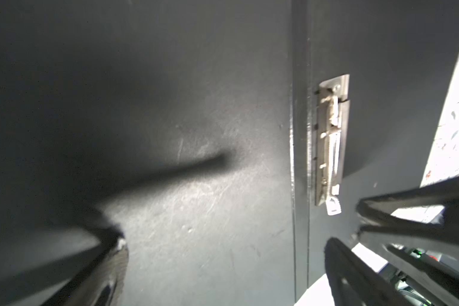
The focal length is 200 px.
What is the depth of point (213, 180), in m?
0.11
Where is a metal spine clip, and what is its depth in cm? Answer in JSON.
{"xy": [333, 88], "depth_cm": 13.5}
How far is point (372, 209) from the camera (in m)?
0.15
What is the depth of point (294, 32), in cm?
10.6
